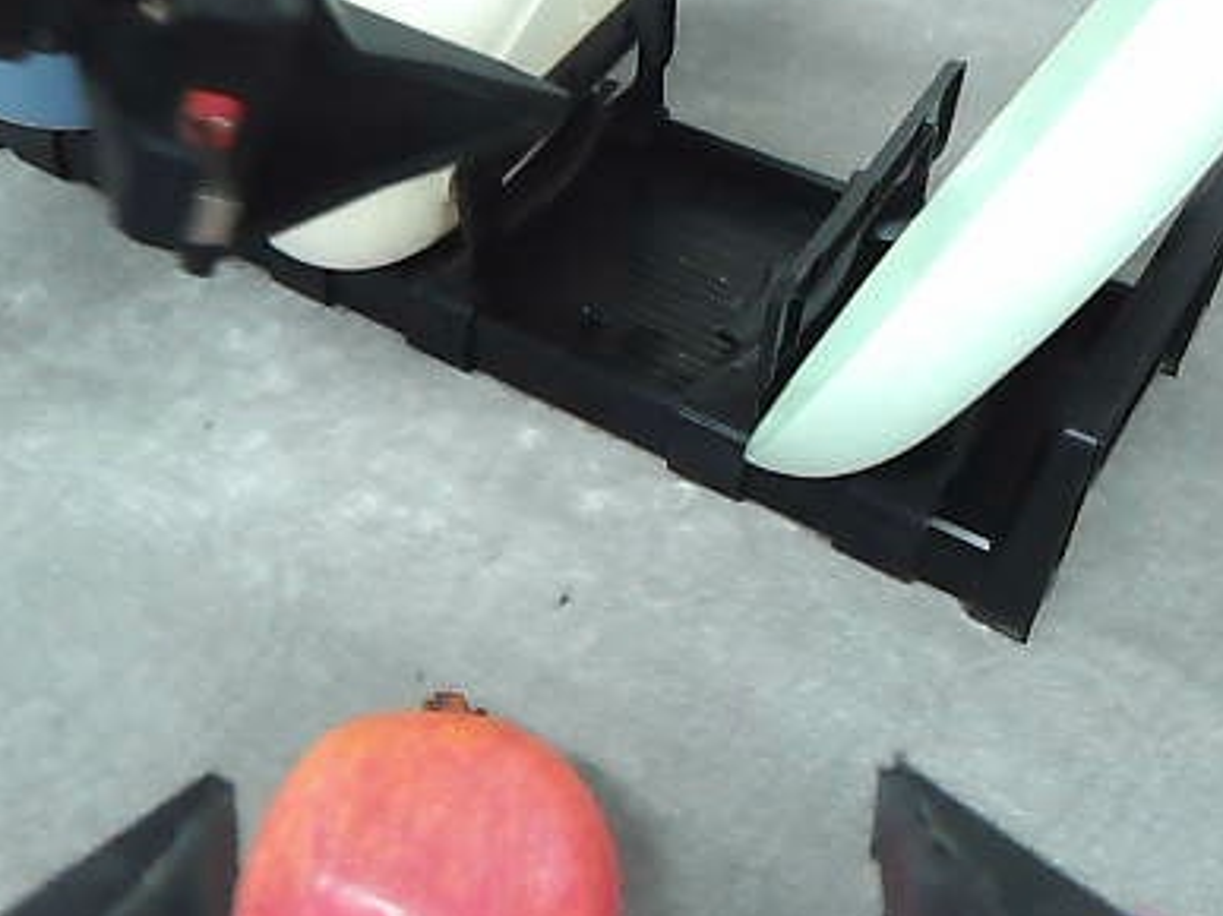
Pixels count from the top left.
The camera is 0.321 meters above the table.
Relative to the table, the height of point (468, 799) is 0.069 meters.
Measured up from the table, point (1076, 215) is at 0.146 meters.
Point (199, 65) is 0.157 meters above the table.
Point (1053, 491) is 0.057 meters above the table.
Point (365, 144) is 0.128 meters above the table.
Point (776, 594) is 0.000 meters above the table.
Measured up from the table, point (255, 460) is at 0.000 meters.
